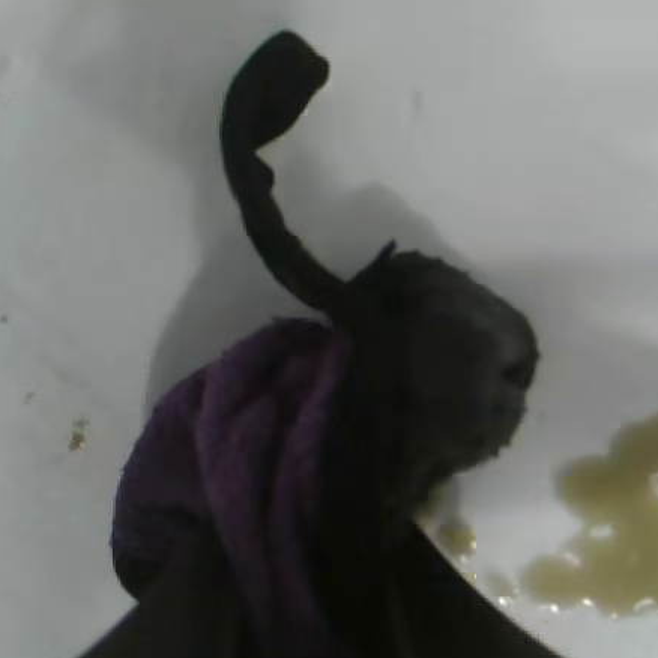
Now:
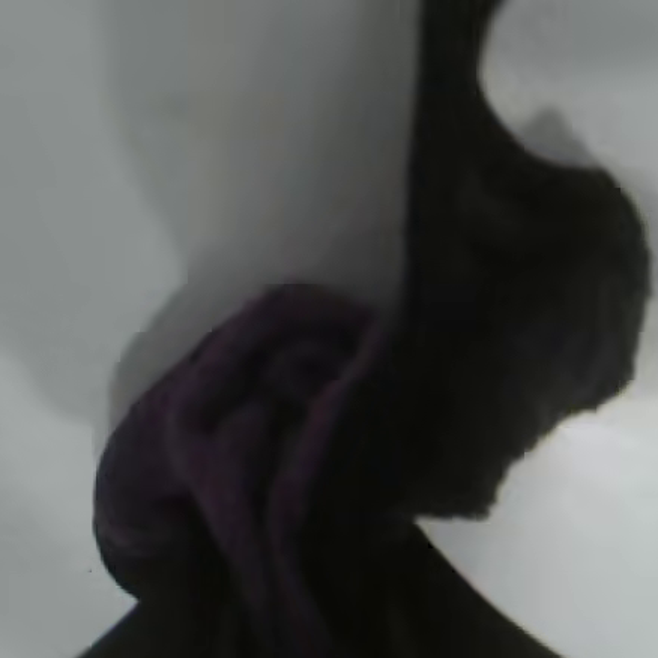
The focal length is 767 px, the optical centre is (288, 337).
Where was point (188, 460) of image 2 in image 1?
moved
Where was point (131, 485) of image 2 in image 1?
moved
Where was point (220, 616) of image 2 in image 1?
on the gripper
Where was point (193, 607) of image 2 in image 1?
on the gripper
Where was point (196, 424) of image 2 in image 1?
moved
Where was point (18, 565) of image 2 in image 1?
out of view
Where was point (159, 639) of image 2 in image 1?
on the gripper
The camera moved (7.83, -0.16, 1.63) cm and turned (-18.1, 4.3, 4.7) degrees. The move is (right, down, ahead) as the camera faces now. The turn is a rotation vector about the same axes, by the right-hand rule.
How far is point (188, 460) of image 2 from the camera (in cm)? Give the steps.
In image 1: it moved, so can't triangulate
Depth by eye: about 11.3 cm
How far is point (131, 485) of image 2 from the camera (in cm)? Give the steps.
In image 1: it moved, so can't triangulate
Depth by eye: about 12.9 cm
